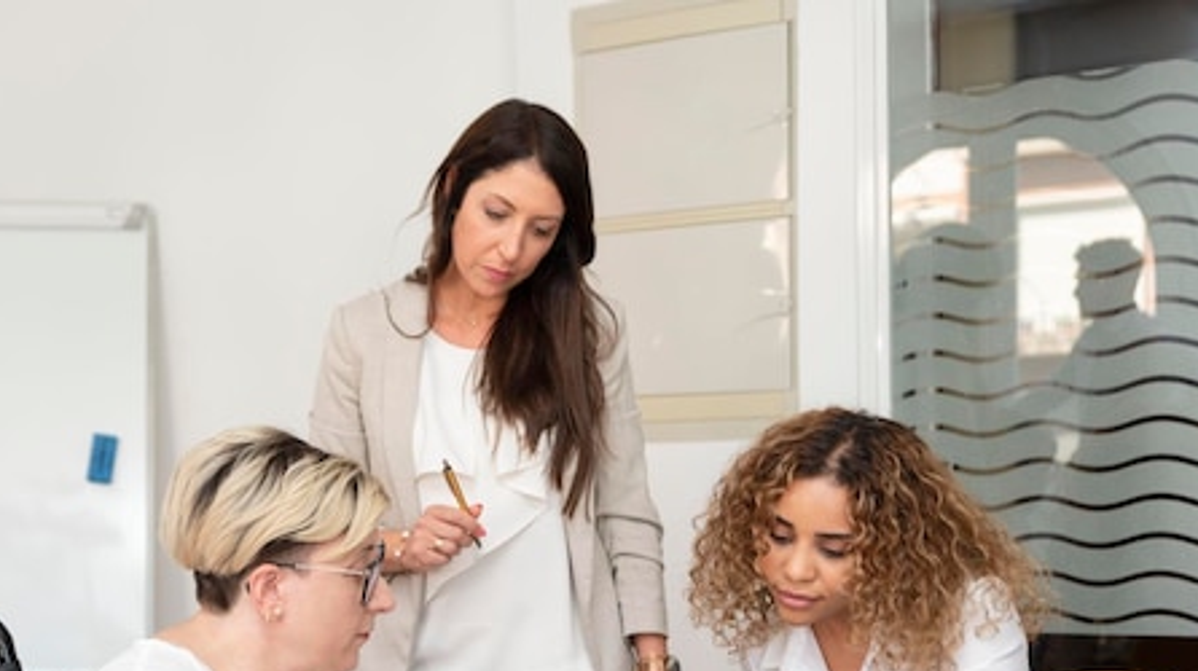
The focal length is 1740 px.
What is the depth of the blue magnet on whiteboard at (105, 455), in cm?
378.9
